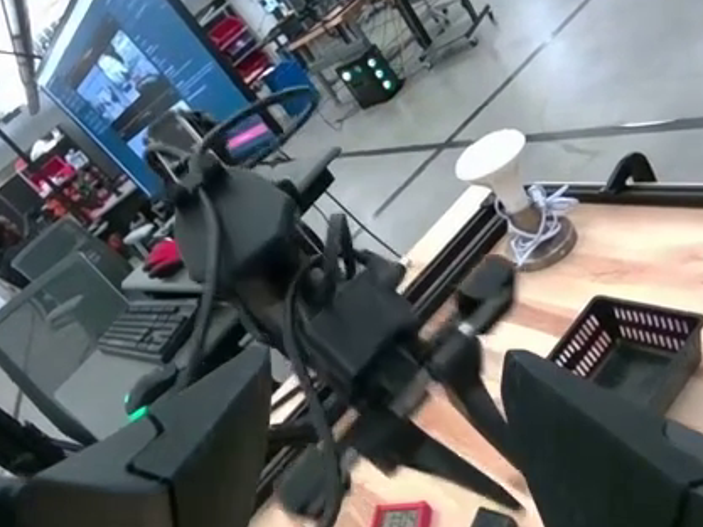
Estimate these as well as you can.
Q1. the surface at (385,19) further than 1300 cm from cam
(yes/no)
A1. no

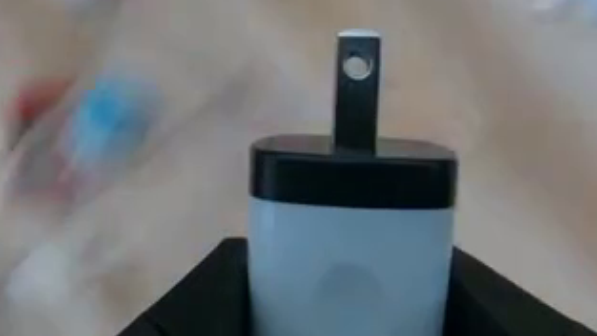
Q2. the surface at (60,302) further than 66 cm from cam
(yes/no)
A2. no

